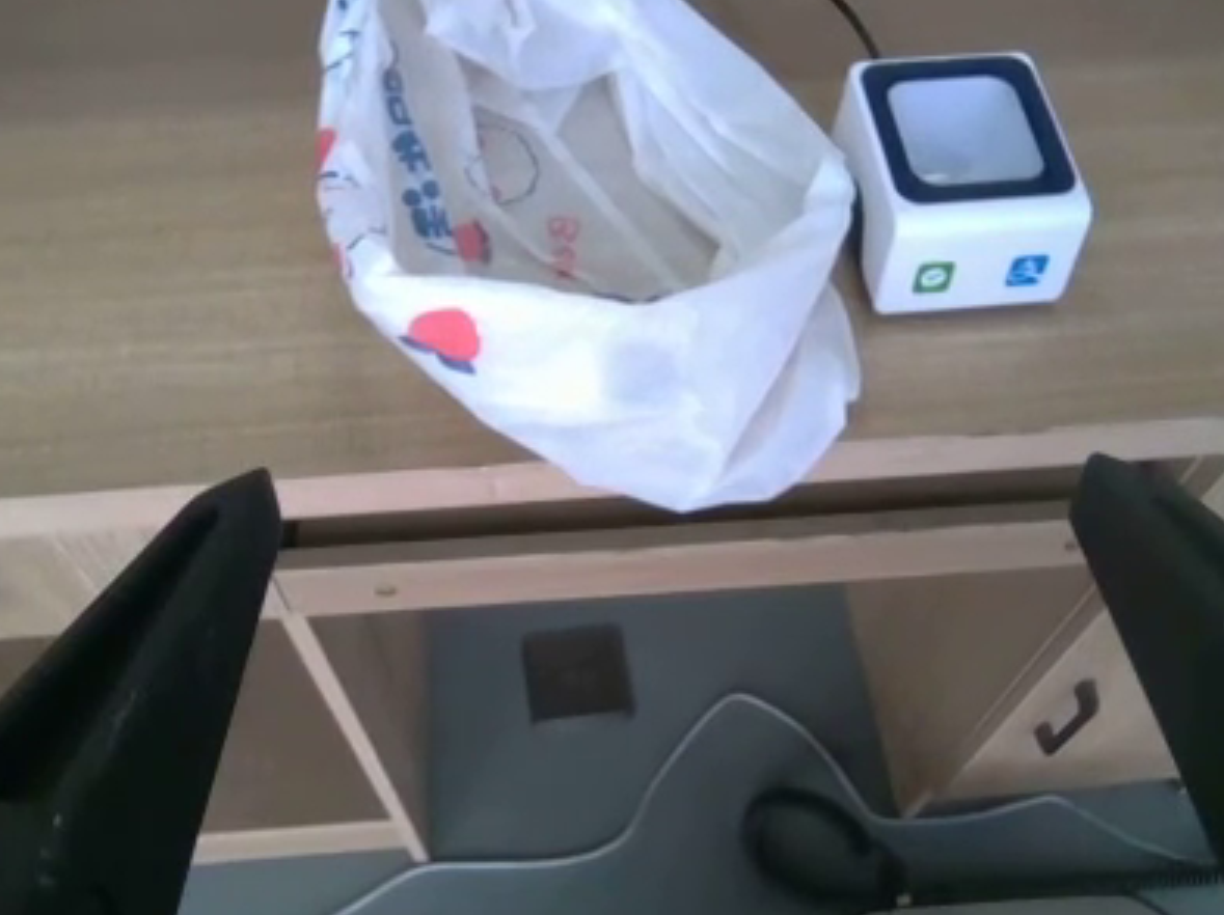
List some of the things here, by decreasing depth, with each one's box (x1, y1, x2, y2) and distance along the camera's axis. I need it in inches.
black object: [520, 626, 635, 722]; 45.9 in
black object: [741, 787, 906, 912]; 41.8 in
white machine: [835, 53, 1093, 314]; 18.2 in

